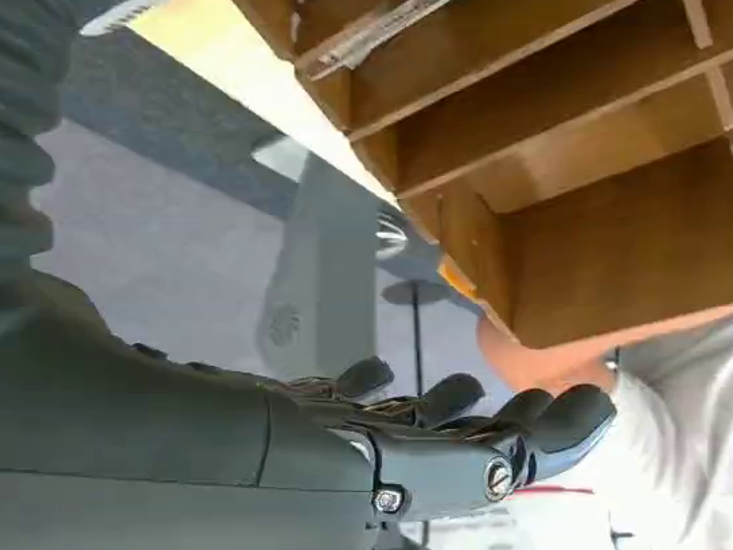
how about the spot seen at (422, 2), is it farther than 0.08 metres from the camera
(yes/no) Answer: Yes.
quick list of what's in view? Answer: robot hand, brown compartment unit, part of a person in white, grey floor
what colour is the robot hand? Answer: dark grey
How far is pixel (248, 277) from me, looking through this camera, in meters? Answer: 2.47 metres.
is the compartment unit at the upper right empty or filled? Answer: The compartments we can see into look empty.
